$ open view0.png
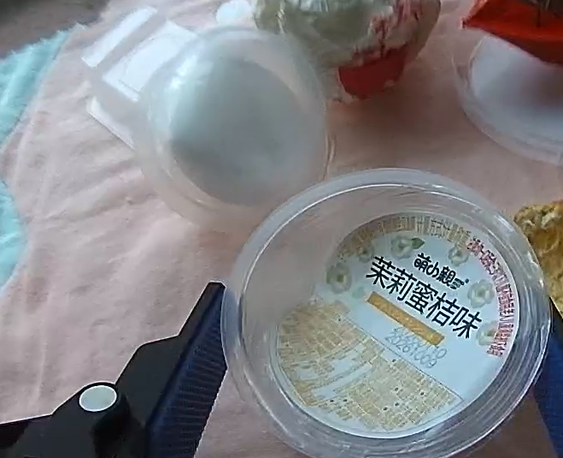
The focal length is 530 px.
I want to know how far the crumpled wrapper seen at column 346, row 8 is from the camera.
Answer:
~15.4 cm
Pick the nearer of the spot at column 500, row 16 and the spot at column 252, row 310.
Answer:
the spot at column 252, row 310
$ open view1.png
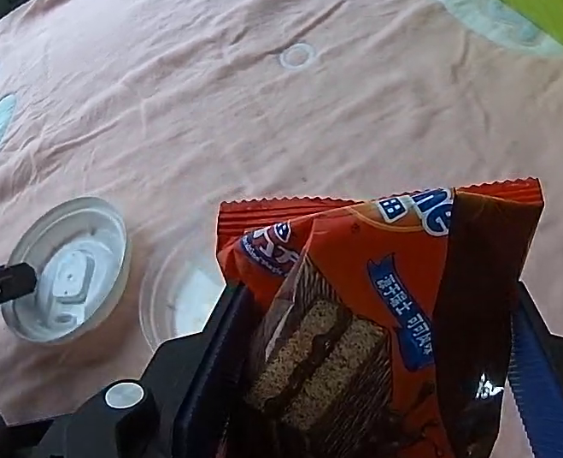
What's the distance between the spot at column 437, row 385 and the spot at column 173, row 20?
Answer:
~41.5 cm
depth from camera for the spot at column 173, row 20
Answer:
~43.1 cm
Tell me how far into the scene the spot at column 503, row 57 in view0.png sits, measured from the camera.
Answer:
~19.2 cm
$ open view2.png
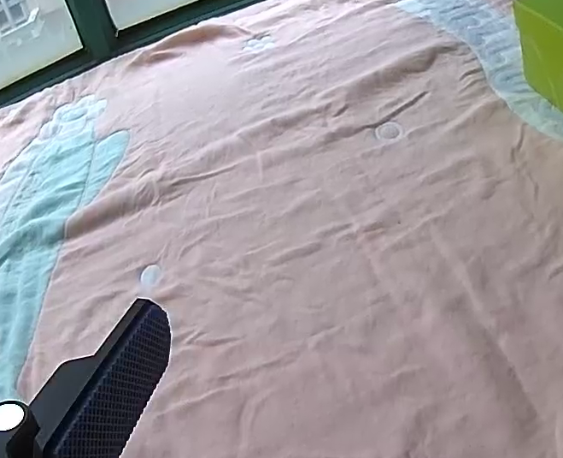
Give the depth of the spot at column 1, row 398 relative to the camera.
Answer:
~35.2 cm
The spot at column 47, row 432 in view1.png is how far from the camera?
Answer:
~7.9 cm
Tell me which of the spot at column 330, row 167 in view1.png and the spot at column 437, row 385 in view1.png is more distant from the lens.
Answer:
the spot at column 330, row 167 in view1.png
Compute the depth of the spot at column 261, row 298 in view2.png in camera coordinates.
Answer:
~35.9 cm
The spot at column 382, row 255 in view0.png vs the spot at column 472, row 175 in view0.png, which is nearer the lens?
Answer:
the spot at column 382, row 255 in view0.png
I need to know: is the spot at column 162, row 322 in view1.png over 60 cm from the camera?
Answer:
no
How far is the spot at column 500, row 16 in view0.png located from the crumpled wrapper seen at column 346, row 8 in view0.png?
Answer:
~6.1 cm
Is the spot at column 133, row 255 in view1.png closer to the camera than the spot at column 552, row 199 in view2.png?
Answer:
yes
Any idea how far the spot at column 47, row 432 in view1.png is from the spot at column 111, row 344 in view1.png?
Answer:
~19.6 cm
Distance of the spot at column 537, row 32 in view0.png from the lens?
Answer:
~16.3 cm
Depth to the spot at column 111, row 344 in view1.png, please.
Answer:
~26.6 cm
